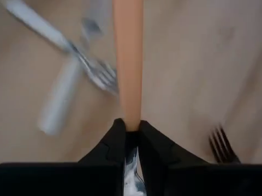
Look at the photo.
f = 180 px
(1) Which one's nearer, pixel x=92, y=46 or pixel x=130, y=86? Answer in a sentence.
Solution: It's pixel x=130, y=86.
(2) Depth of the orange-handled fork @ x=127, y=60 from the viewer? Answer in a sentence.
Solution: It's roughly 8.0cm from the lens.
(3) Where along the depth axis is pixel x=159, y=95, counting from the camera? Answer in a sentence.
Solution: I'd say 21.0cm.
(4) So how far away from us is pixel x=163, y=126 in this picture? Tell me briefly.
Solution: Looks like 20.5cm.
